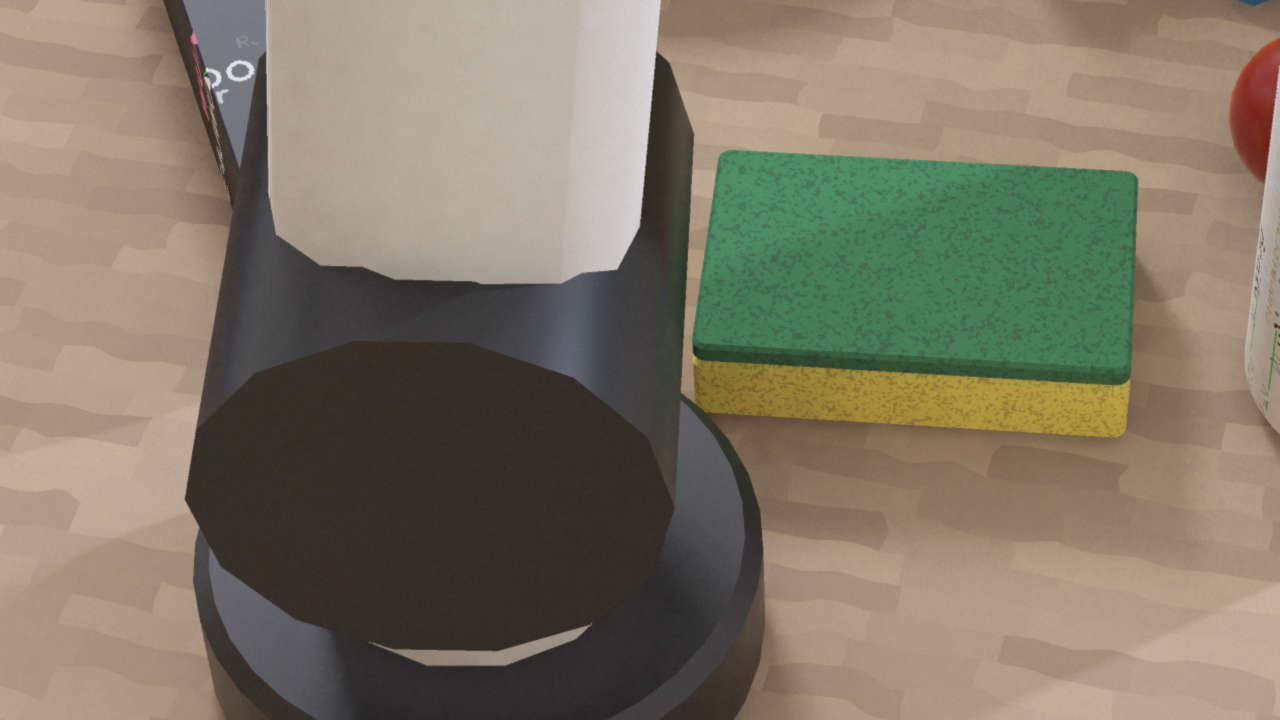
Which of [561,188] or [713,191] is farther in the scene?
[713,191]

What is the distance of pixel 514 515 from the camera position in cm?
72.1

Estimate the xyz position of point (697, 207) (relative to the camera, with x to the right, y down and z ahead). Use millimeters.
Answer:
(15, -39, 923)

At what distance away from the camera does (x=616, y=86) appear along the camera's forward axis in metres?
0.677

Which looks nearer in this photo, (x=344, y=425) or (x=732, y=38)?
(x=344, y=425)

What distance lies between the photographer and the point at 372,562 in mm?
734

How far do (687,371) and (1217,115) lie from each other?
0.161m

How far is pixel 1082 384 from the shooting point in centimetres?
85.3

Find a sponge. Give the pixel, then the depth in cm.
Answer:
(918, 293), 86.6 cm

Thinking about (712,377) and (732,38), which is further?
(732,38)

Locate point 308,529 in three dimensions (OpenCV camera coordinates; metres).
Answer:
(-0.066, 0.034, 0.727)

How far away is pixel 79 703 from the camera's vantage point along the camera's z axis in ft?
2.710

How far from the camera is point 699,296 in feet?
2.850

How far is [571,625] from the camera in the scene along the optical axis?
74.7 cm

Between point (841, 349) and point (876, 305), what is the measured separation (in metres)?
0.016

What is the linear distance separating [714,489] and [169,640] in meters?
0.132

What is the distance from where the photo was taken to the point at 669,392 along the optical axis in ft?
2.384

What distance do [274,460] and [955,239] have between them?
227 millimetres
